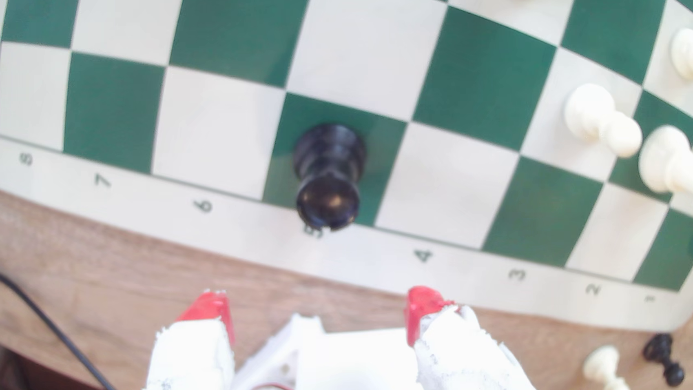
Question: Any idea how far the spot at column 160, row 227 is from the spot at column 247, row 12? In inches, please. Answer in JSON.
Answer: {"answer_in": 3.0}

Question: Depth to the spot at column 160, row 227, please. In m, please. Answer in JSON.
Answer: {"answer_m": 0.157}

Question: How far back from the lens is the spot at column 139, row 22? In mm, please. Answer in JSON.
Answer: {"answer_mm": 127}

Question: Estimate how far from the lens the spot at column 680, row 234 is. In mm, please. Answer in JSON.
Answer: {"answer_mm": 162}

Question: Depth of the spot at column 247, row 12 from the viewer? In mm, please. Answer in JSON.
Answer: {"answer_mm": 128}

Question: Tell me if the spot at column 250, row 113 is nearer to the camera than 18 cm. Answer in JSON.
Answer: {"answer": true}

